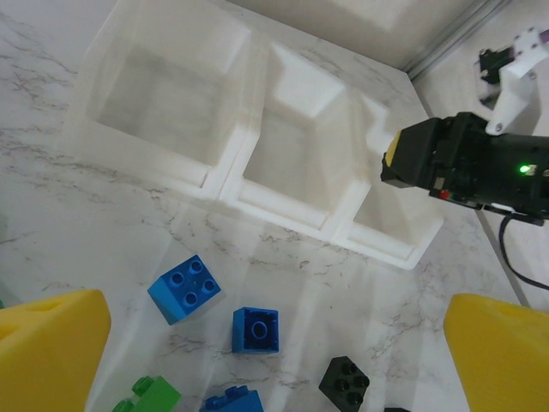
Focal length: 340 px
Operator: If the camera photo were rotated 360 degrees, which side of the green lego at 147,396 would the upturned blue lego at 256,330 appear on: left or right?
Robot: Right.
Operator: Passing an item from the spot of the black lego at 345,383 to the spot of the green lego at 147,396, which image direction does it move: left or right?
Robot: Left.
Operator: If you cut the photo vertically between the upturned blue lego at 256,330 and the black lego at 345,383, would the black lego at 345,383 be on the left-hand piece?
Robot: No.
